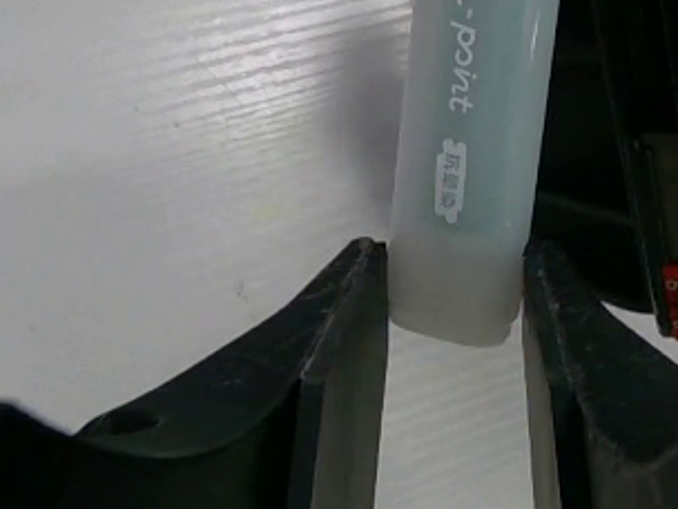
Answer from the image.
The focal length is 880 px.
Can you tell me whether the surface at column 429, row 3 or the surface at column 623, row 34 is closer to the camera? surface at column 429, row 3
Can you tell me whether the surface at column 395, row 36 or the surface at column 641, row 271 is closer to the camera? surface at column 641, row 271
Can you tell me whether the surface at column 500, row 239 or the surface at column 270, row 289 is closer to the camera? surface at column 500, row 239
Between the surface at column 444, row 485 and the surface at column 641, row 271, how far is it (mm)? 91
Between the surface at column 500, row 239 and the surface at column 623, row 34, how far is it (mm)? 48
